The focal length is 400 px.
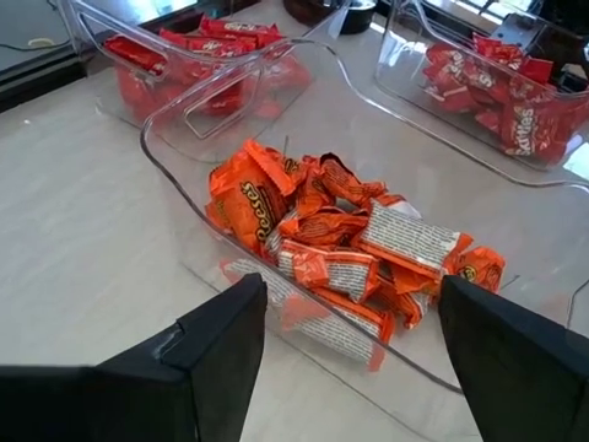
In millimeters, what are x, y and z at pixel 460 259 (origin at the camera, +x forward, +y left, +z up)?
(299, -127, -30)

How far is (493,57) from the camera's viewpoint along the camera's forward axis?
406mm

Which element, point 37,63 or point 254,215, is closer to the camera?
point 254,215

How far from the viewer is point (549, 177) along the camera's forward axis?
1.379 ft

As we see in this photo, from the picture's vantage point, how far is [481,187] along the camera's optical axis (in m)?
0.390

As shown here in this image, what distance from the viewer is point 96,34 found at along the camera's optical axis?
0.300m

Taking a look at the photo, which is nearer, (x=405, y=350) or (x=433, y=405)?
(x=433, y=405)

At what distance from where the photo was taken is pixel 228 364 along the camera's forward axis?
0.075 m

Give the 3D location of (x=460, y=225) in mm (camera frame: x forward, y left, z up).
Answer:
(354, -151, -4)

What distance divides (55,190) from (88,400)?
1.027 feet

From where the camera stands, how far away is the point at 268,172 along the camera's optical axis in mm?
288

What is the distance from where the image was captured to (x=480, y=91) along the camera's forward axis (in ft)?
1.328

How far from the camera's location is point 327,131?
1.302ft

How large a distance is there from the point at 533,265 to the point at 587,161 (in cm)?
20.8

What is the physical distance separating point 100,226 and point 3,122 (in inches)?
5.50

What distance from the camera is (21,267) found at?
0.263 metres

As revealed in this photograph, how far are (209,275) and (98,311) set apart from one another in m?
0.072

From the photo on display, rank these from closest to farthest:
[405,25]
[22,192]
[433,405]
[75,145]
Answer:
[433,405], [22,192], [75,145], [405,25]

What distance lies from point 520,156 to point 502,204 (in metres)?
0.082

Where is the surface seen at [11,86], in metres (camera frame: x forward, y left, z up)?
(0.340, 0.238, 0.113)

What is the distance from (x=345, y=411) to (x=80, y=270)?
19.5 centimetres

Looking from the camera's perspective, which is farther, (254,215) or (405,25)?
(405,25)

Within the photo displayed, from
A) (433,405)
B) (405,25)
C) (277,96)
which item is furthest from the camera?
(405,25)
